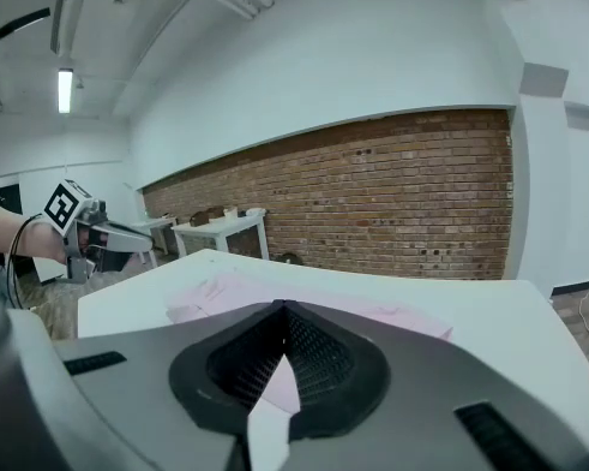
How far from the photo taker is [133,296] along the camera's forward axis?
0.448 m

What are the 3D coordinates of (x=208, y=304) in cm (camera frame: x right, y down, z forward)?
(-20.6, 17.1, 40.4)

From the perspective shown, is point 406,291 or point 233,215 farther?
point 233,215

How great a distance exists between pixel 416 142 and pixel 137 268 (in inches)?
158.24

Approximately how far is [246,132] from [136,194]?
3.458m

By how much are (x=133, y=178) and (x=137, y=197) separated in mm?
438

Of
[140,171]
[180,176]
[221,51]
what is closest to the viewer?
[221,51]

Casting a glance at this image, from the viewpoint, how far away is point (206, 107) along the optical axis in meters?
1.539

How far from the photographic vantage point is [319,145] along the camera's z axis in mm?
1323

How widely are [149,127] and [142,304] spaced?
3372 mm

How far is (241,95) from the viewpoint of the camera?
1.325 metres

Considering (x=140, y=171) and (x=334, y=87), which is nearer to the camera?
(x=334, y=87)

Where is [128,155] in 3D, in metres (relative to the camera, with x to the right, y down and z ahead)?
(-3.641, -1.666, 2.838)

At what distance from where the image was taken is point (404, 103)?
866mm

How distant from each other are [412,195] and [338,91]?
34.93 inches

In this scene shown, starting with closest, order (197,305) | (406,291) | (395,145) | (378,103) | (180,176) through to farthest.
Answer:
(406,291), (197,305), (378,103), (395,145), (180,176)

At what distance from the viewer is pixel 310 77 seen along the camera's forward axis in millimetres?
1043

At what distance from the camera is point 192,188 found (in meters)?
2.216

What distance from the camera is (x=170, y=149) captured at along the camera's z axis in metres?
2.040

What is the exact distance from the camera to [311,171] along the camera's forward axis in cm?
142.5

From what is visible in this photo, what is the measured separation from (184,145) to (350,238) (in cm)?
222.5

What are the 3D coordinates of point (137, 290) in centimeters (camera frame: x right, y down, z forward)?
(-52.2, 19.8, 48.2)

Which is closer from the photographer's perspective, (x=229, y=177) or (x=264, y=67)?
(x=264, y=67)
